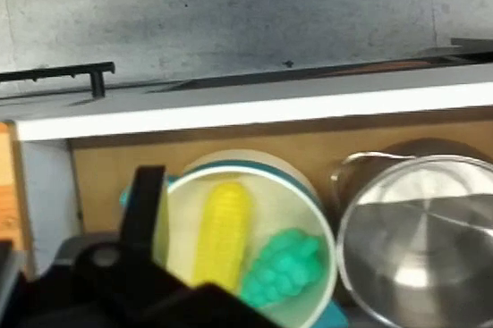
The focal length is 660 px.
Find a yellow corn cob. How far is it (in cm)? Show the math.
Location: (226, 218)
Edge pixels: (200, 230), (248, 239)
Apparent size = sqrt((248 - 200)**2 + (239 - 230)**2) = 49 px
Actual size ~ 3.3 cm
Depth = focal length * actual size / apparent size = 660 * 3.3 / 49 = 44.4 cm
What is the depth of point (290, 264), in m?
0.417
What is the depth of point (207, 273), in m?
0.437
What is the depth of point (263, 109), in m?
0.376
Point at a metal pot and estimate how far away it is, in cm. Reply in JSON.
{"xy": [441, 273], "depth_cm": 42.8}
